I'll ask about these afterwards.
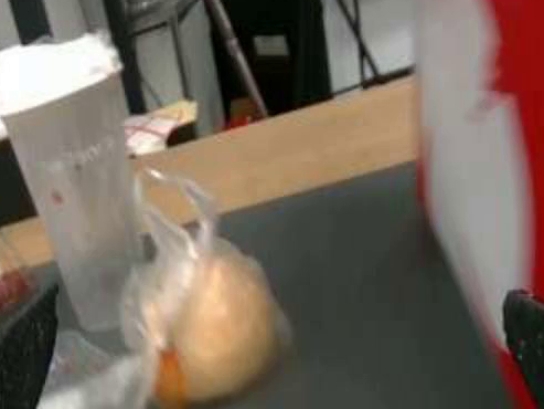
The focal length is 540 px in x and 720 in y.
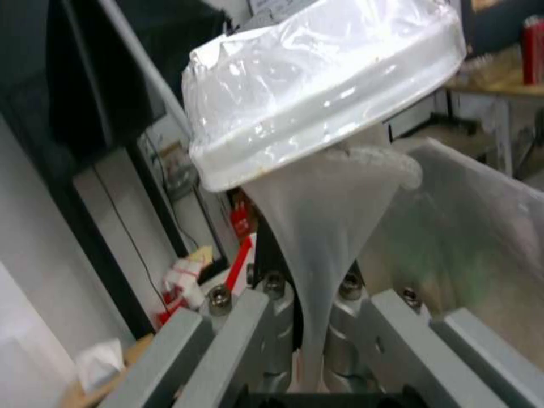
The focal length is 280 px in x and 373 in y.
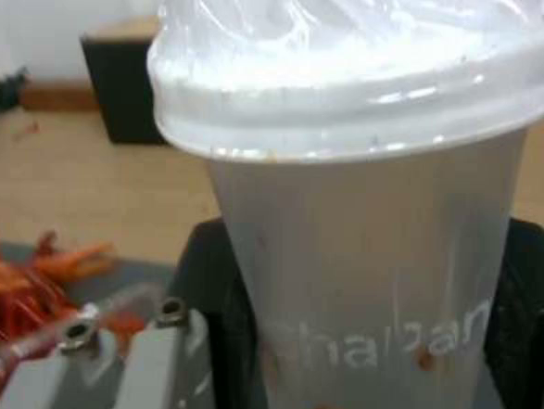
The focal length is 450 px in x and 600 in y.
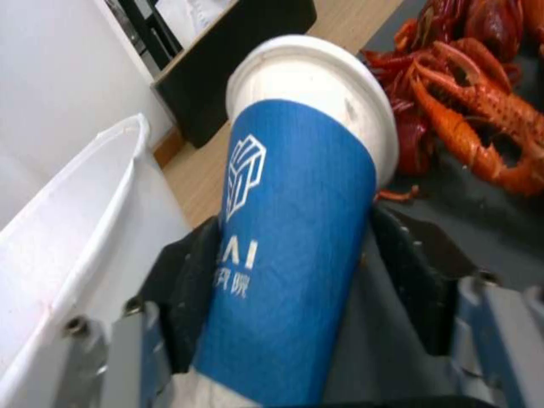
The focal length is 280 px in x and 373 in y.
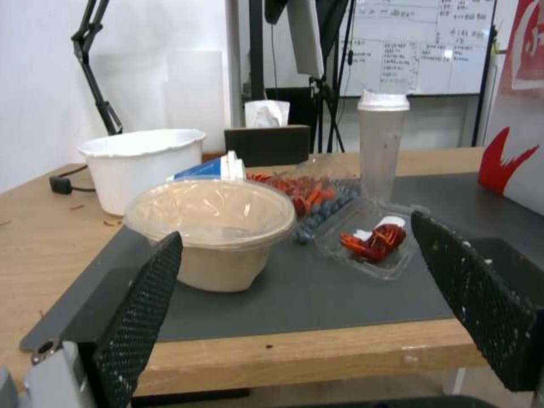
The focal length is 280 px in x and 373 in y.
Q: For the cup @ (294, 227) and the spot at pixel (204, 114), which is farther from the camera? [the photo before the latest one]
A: My answer is the spot at pixel (204, 114).
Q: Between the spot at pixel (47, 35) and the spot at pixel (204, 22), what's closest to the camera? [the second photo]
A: It's the spot at pixel (47, 35).
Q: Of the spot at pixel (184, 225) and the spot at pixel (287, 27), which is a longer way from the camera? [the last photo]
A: The spot at pixel (287, 27), I'd say.
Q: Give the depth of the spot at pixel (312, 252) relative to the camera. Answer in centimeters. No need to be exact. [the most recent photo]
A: I'd say 38 cm.
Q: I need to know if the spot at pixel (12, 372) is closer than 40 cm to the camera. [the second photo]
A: no
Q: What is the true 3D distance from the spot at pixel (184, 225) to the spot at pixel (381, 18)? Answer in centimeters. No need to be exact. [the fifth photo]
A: It's about 269 cm.
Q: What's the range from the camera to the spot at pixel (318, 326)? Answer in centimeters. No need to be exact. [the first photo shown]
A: The spot at pixel (318, 326) sits about 34 cm away.
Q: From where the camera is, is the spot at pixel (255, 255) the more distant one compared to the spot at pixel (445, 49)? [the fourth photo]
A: no
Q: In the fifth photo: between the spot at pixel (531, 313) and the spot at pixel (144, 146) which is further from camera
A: The spot at pixel (144, 146) is further away.
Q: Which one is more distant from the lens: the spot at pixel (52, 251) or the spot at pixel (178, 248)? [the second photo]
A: I think the spot at pixel (178, 248).
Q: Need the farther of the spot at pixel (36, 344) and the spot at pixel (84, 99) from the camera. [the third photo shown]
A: It's the spot at pixel (84, 99).
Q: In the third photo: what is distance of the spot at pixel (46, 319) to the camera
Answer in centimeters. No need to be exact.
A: Maybe 25 cm.
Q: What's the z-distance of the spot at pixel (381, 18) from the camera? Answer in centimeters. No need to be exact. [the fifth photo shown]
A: I'd estimate 245 cm.
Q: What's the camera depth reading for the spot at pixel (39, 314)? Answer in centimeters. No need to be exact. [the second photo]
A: Looks like 66 cm.
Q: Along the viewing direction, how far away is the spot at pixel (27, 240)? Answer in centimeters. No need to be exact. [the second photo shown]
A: I'd estimate 67 cm.
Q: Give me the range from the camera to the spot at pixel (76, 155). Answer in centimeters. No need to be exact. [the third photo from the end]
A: Maybe 44 cm.
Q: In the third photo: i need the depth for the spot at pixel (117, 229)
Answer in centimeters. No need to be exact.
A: Roughly 34 cm from the viewpoint.
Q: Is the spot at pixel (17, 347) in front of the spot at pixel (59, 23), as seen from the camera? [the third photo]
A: yes
